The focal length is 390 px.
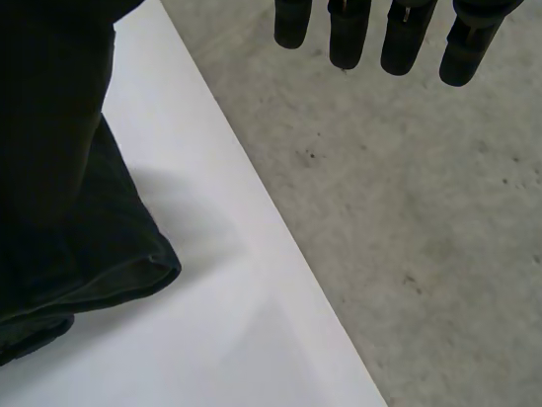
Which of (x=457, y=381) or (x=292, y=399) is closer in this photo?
(x=292, y=399)

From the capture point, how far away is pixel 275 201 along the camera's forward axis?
53.5 cm

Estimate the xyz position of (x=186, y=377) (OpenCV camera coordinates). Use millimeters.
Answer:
(-43, 89, 199)

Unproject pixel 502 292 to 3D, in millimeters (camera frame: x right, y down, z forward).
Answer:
(281, 109, 465)

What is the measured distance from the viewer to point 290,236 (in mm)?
523

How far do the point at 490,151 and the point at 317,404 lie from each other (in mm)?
349

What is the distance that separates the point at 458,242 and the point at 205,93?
1.239 ft

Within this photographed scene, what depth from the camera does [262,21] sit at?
1.730 ft

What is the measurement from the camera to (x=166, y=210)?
26.4 cm

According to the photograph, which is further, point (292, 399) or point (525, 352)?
point (525, 352)

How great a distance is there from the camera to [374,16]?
48.5 cm

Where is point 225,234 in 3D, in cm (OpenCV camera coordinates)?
(-3.9, 2.7, 33.3)

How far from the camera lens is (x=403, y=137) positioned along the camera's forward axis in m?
0.49

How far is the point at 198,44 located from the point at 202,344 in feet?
1.49

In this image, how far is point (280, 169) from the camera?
531 millimetres

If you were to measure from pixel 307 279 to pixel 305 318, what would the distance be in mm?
92

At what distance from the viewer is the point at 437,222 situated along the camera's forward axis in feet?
1.58

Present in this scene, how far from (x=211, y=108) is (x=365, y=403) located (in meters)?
0.40

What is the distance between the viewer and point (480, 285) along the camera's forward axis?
47.1 centimetres

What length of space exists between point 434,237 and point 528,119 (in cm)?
17.4
